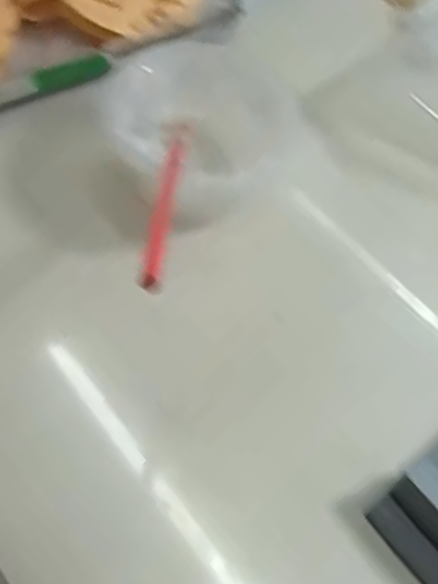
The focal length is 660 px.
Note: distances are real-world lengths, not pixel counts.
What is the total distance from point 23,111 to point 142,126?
0.090m

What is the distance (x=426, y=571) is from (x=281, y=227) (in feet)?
0.646

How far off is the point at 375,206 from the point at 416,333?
92 mm

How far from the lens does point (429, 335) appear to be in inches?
15.29

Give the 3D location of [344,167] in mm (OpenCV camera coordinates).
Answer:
(83, -83, 438)

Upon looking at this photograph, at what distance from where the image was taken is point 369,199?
43.6cm

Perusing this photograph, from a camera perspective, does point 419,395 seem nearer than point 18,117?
Yes

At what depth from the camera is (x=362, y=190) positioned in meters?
0.436

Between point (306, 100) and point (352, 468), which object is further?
point (306, 100)

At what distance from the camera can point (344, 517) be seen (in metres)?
0.332

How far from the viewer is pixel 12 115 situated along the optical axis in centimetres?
43.2

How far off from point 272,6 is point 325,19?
0.141 ft

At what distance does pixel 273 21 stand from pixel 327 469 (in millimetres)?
322

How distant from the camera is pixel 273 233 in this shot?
15.98 inches

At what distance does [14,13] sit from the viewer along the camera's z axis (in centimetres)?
44.5

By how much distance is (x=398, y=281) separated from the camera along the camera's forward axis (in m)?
0.415

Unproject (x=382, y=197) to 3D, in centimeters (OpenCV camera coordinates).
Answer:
(10.8, -6.3, 43.8)

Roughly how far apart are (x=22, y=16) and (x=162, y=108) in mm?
154

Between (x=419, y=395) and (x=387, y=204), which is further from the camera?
(x=387, y=204)

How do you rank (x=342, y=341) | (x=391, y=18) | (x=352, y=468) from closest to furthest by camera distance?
(x=352, y=468) < (x=342, y=341) < (x=391, y=18)

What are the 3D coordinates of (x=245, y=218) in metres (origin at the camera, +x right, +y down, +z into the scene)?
(0.016, -0.045, 0.404)

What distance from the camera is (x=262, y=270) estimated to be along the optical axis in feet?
1.295

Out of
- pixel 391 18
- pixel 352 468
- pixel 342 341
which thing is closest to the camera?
pixel 352 468
